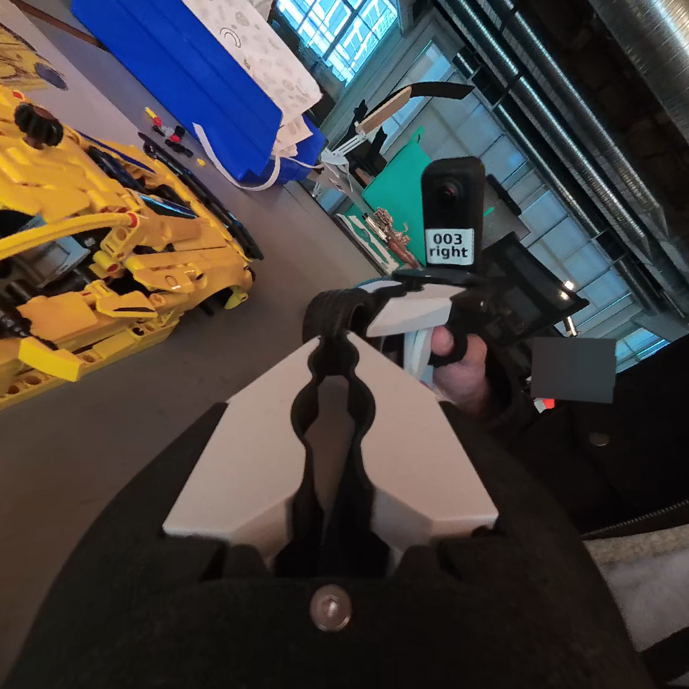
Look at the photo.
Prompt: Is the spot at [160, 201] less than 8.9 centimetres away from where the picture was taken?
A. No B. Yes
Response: A. No

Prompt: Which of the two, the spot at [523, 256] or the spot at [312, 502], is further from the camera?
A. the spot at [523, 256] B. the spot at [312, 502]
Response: A. the spot at [523, 256]

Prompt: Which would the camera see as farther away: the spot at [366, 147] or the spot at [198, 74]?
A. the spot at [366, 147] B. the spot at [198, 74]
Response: A. the spot at [366, 147]

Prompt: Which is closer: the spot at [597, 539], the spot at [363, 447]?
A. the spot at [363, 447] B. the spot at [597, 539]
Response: A. the spot at [363, 447]

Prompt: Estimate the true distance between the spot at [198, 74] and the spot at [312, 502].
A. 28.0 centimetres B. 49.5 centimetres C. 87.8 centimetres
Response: B. 49.5 centimetres

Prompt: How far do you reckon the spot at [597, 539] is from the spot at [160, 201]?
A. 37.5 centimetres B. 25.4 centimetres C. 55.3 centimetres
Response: A. 37.5 centimetres

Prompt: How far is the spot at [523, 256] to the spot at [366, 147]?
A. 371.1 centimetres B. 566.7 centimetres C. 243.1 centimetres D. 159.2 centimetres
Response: A. 371.1 centimetres

